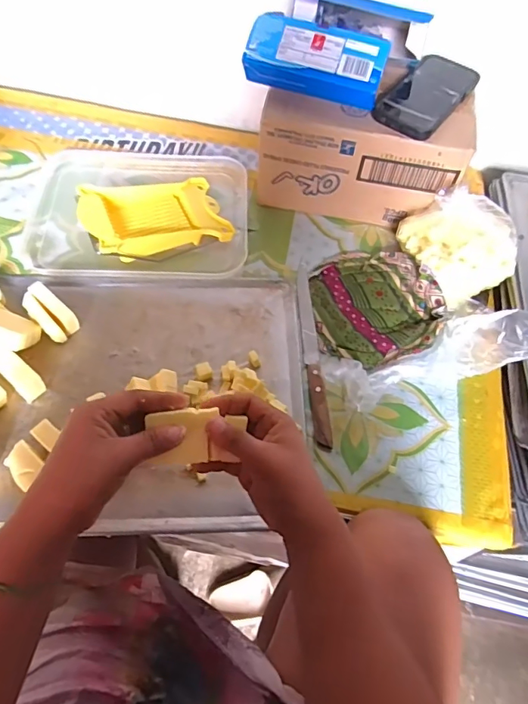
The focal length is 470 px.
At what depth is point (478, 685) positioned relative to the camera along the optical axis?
106.9 cm

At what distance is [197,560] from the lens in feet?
3.850

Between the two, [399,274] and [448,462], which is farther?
[399,274]

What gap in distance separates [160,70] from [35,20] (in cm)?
20.7

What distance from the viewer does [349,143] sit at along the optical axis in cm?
60.6

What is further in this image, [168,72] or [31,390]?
[168,72]

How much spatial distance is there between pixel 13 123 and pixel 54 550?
0.742 metres

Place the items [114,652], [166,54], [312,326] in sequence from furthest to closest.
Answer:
[166,54], [312,326], [114,652]

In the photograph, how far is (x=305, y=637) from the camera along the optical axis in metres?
0.360

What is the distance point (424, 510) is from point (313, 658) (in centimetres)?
20.5

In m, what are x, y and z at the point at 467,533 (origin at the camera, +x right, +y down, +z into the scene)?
(0.218, 0.194, 0.501)

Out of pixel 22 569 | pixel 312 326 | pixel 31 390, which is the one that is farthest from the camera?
pixel 312 326

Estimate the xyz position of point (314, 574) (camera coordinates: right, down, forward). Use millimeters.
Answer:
(40, 175, 367)

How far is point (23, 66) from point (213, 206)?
1.536 ft

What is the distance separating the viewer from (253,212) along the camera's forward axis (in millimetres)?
732

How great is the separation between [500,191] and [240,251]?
41.8 cm

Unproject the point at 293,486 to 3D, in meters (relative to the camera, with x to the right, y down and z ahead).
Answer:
(0.023, 0.106, 0.368)

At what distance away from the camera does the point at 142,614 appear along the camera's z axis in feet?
1.728

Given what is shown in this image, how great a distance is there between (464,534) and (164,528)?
0.318 meters

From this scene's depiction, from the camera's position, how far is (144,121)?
0.807 metres

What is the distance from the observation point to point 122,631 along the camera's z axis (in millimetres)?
508

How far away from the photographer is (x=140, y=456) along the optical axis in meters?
0.347

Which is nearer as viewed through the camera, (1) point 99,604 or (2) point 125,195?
(1) point 99,604
